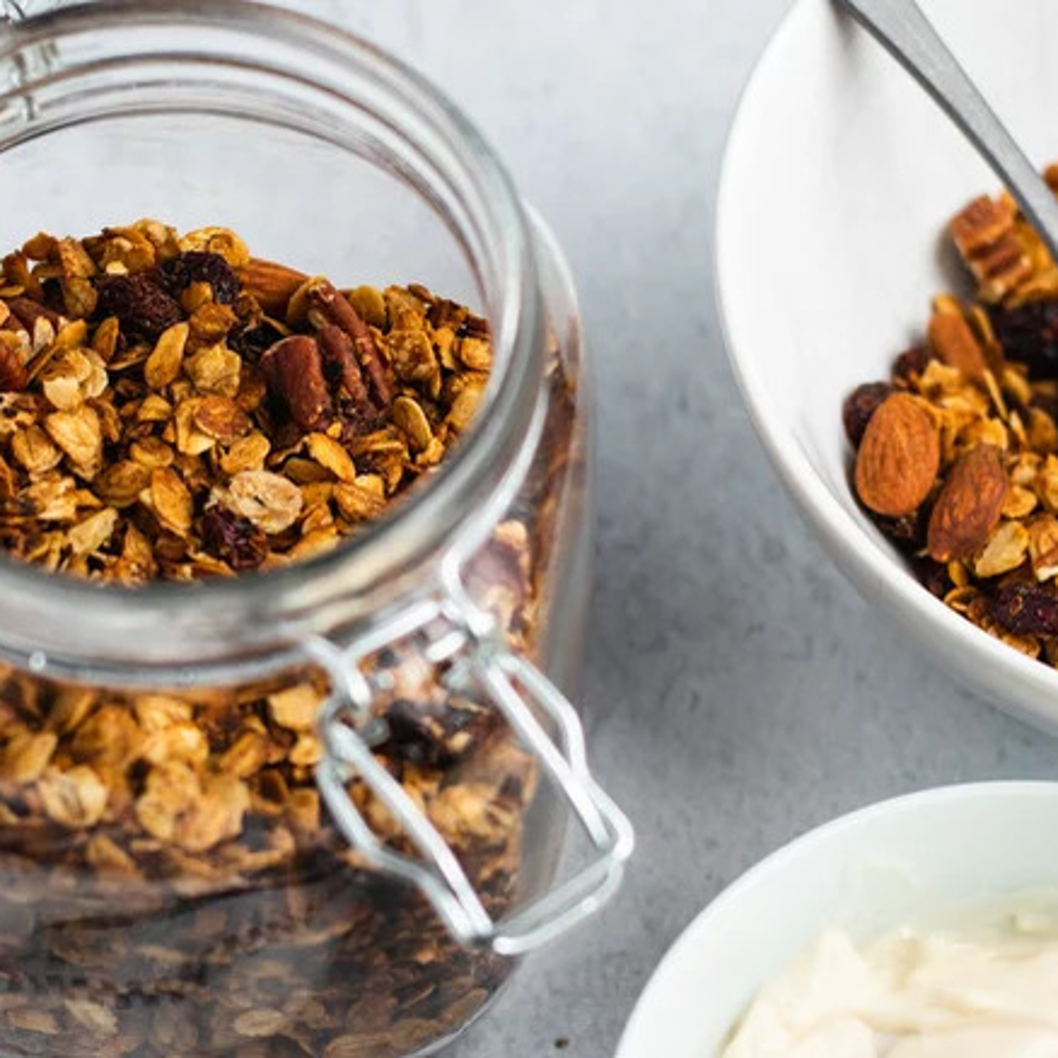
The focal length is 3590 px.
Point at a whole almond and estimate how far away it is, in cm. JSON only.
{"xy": [897, 457], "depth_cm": 61.7}
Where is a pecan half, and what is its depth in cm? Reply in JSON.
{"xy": [358, 336], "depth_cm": 57.2}
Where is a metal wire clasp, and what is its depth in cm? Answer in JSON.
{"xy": [522, 713], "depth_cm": 51.0}
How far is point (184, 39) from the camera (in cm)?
57.0
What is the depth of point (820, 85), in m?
0.635
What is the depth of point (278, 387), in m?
0.568
